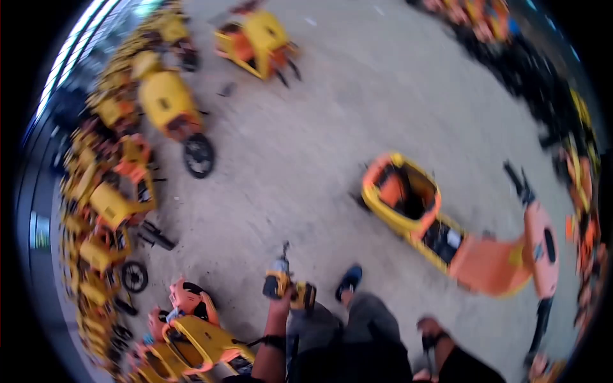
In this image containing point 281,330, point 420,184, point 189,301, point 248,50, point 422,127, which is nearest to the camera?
point 281,330

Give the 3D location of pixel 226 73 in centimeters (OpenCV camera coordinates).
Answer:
(-85.6, -120.5, 147.1)

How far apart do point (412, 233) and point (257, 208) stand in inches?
38.62

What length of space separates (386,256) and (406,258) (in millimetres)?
128

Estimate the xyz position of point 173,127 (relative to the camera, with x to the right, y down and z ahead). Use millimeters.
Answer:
(-961, -482, 1011)

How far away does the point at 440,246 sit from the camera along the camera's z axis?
95.0 centimetres

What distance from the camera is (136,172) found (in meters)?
1.332

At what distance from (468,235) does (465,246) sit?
0.073 metres

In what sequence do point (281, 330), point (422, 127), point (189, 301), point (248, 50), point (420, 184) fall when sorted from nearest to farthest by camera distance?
point (281, 330)
point (420, 184)
point (189, 301)
point (422, 127)
point (248, 50)

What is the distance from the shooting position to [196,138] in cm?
121.3

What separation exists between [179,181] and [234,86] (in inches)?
37.75

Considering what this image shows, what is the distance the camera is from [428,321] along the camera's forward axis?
513 millimetres

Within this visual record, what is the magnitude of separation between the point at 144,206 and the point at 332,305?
1.674 metres

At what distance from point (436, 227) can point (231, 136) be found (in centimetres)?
152.2

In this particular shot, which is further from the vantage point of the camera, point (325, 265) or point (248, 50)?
point (248, 50)

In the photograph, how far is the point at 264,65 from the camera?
124.9 centimetres

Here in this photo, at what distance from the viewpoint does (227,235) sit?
1302 mm

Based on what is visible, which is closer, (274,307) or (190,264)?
(274,307)

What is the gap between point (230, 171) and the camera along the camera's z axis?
1356mm

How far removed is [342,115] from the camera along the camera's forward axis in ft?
4.224

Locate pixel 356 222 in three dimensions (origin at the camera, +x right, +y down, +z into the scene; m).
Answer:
(0.259, 0.147, 1.219)

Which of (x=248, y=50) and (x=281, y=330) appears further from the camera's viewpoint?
(x=248, y=50)

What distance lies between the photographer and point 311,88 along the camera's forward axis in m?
1.327
